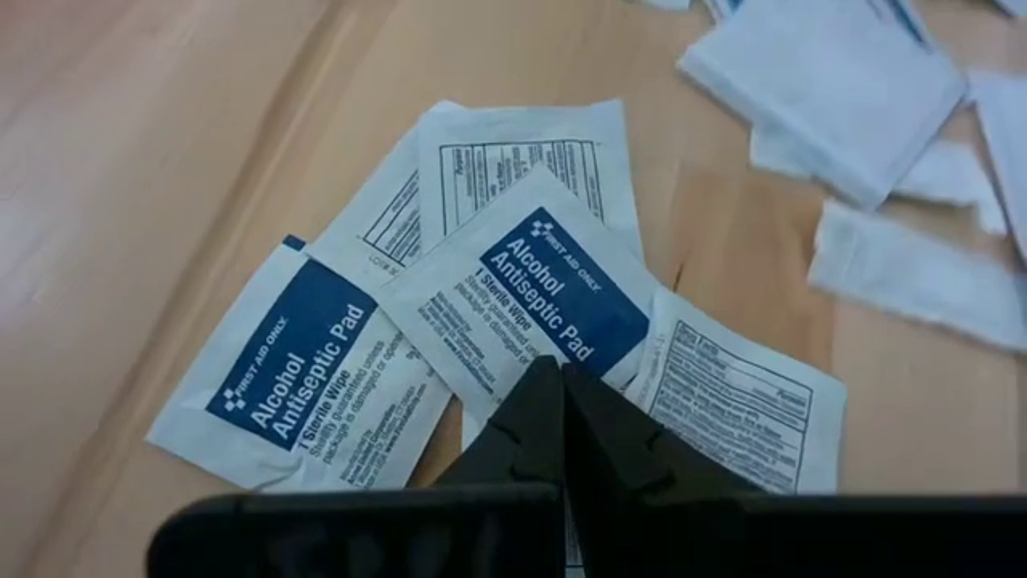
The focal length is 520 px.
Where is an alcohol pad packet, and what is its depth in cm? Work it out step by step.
Location: (308, 402)
Edge pixels: (213, 334), (415, 465)
Span in pixels = sqrt((415 - 213)**2 + (465 - 334)**2) = 241 px
True span ~ 4.4 cm
Distance = focal length * true span / span in pixels = 520 * 4.4 / 241 = 9.5 cm
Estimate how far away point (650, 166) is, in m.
0.113
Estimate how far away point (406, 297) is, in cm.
10.3
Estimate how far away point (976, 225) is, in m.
0.103
